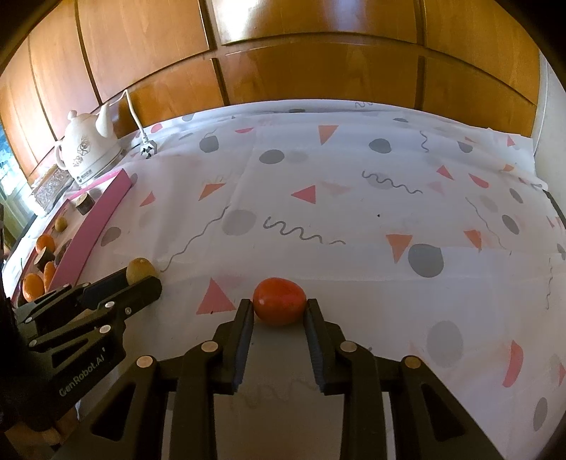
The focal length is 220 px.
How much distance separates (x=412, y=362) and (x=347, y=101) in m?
0.405

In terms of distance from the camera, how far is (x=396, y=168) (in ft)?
0.689

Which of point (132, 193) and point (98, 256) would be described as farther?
point (132, 193)

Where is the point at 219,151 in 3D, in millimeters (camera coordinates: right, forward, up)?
(-82, 275, 131)

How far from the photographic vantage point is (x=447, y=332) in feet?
0.321

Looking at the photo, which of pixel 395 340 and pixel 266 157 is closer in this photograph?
pixel 395 340

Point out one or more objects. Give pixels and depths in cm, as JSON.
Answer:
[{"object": "kiwi", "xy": [141, 269], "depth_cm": 13.9}, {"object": "red tomato", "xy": [279, 300], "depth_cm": 10.9}]

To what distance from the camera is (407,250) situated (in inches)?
5.59

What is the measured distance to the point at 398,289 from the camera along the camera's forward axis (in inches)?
4.88

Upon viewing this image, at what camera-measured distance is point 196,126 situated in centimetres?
37.5

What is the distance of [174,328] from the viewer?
124 millimetres

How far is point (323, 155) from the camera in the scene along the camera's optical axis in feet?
0.786

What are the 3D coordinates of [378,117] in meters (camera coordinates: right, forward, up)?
(0.172, 0.298, 0.221)

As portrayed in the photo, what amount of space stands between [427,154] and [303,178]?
17.8cm

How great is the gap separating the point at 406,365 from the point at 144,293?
15.2 centimetres

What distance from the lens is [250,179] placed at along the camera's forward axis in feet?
0.738

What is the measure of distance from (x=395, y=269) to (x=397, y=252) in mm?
16
